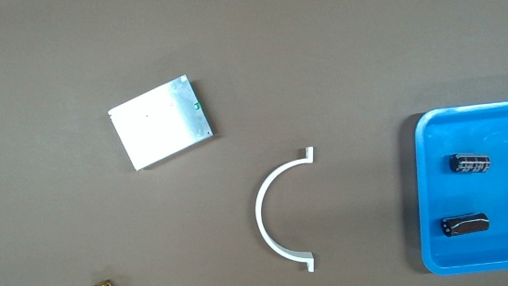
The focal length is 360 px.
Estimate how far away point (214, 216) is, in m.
0.59
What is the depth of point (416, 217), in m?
0.59
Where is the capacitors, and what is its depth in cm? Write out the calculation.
Pixel: (464, 225)
Edge pixels: (442, 228), (488, 220)
Apparent size = sqrt((488 - 442)^2 + (228 - 220)^2) = 47 px
Physical size ≈ 7.0 cm
Depth = focal length * physical size / apparent size = 360 * 7.0 / 47 = 53.6 cm
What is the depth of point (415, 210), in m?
0.59
